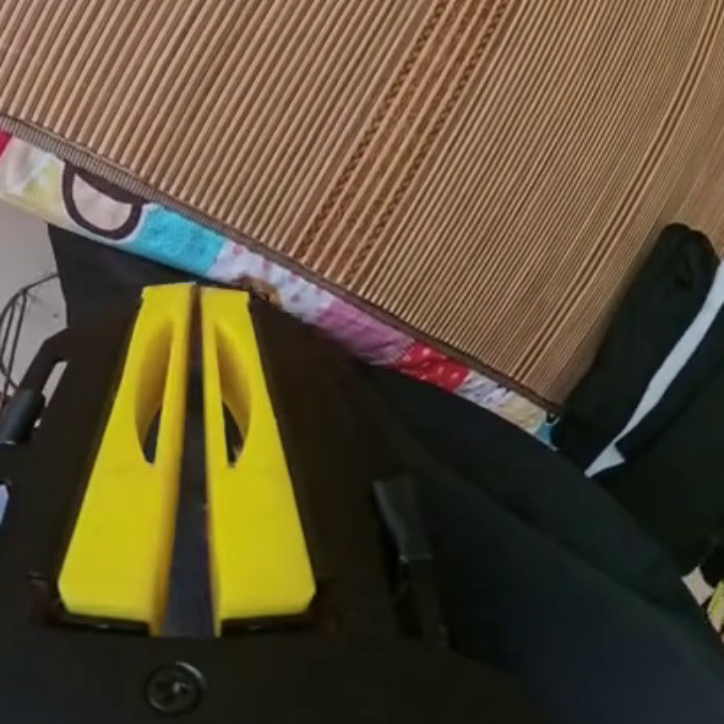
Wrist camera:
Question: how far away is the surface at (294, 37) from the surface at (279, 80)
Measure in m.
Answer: 0.030 m.

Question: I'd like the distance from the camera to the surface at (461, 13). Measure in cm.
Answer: 31.5 cm.

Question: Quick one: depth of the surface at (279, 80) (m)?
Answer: 0.286 m.

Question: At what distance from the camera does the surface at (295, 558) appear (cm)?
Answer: 7.0 cm.

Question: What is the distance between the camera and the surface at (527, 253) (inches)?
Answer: 18.3 in.

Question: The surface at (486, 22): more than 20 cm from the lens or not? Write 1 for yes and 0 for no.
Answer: 1

